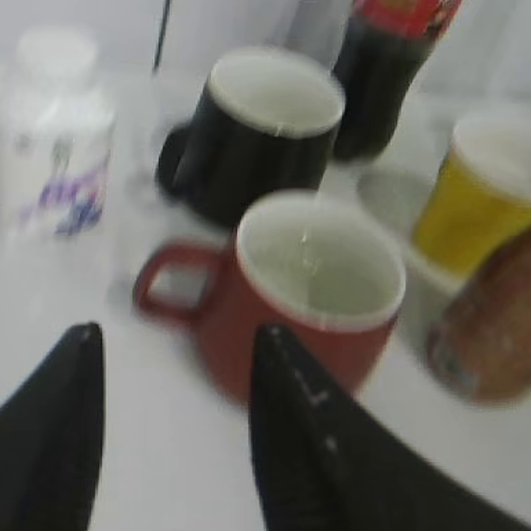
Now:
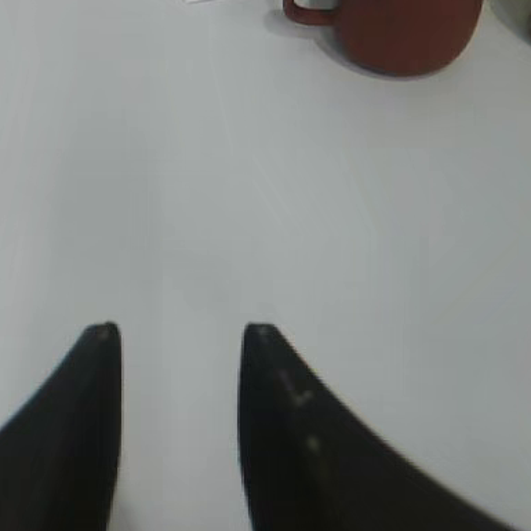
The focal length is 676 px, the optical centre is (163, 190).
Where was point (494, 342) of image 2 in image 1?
out of view
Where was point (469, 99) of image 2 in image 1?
hidden
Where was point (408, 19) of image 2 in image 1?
hidden
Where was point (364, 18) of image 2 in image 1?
[237, 356]
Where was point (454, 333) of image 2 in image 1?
out of view
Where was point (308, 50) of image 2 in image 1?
[160, 359]
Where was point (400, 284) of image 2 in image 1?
out of view
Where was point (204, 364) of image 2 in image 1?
out of view
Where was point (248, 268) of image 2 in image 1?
out of view
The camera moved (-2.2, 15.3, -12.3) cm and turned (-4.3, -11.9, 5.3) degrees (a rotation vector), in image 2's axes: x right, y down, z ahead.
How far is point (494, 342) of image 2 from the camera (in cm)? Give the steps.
In image 1: out of view, so can't triangulate
Estimated depth ≈ 31.4 cm
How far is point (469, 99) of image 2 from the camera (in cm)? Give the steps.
In image 1: hidden, so can't triangulate
Estimated depth ≈ 42.3 cm
